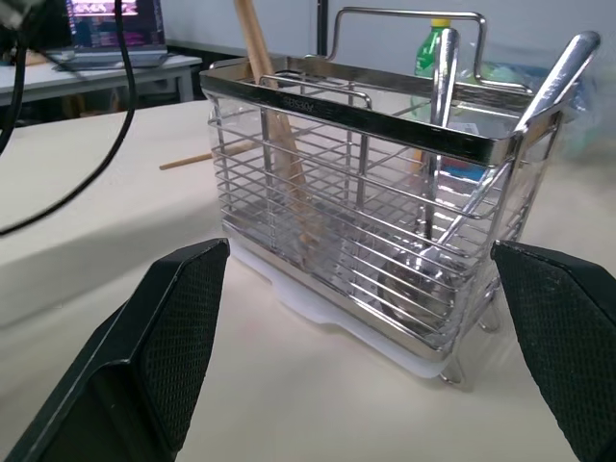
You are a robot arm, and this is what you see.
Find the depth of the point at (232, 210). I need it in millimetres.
Approximately 297 millimeters.
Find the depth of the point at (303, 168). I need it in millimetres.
Approximately 227 millimeters.
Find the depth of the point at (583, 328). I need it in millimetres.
Approximately 67 millimeters.
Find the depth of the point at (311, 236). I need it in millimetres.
Approximately 244 millimeters.
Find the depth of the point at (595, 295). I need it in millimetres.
Approximately 66 millimeters.
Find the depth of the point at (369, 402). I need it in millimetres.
Approximately 204 millimeters.
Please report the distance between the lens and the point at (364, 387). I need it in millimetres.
Approximately 212 millimeters.
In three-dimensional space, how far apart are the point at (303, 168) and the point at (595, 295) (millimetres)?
Approximately 176 millimeters.
